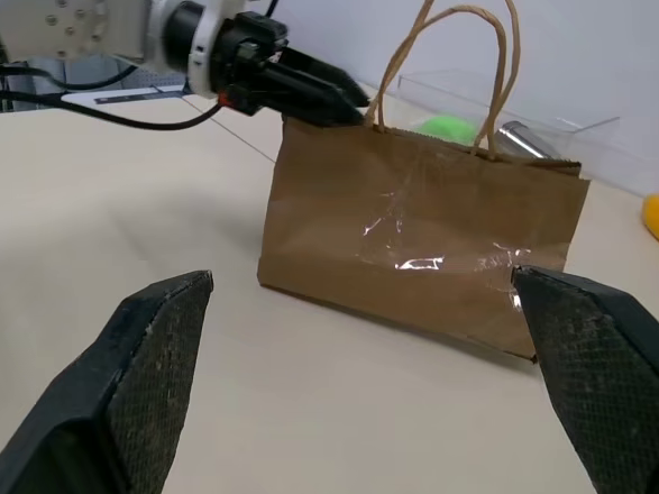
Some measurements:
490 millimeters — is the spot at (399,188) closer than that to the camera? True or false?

true

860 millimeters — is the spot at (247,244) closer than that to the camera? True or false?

true

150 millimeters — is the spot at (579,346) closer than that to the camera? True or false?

true

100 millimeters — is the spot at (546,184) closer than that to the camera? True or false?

false

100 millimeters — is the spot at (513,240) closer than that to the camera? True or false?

false

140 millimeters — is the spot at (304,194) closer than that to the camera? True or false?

false

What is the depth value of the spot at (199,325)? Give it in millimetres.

94

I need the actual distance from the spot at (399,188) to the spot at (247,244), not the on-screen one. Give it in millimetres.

144

